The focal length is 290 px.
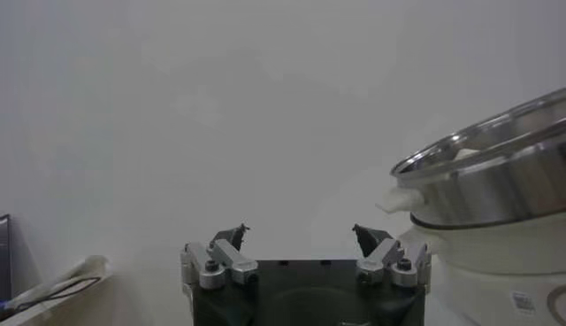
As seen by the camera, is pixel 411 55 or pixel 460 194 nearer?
pixel 460 194

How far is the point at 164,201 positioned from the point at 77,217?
0.748 feet

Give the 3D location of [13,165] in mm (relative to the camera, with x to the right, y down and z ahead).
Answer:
(-663, 2, 705)

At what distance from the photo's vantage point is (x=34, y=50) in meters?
0.674

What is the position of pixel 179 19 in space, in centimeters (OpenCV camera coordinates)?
(-23.2, -31.7, 63.7)

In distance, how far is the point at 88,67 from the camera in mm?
667

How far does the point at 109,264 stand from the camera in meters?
0.693

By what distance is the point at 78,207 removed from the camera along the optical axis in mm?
697

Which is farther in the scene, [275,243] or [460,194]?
[275,243]

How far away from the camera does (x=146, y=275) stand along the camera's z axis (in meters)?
0.694

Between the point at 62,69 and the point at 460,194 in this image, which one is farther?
the point at 62,69

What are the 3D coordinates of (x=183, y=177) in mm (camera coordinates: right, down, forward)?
(-233, 31, 669)

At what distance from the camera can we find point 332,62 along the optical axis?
61.4 centimetres

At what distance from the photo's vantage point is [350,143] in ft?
2.071

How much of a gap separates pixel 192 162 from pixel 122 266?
310 mm

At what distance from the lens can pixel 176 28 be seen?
64.0cm

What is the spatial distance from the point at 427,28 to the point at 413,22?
3.1 centimetres

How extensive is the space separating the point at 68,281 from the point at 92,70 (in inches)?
18.71

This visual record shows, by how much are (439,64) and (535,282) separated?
0.443 metres

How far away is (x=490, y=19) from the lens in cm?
57.3

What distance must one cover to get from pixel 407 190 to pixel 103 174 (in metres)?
0.664
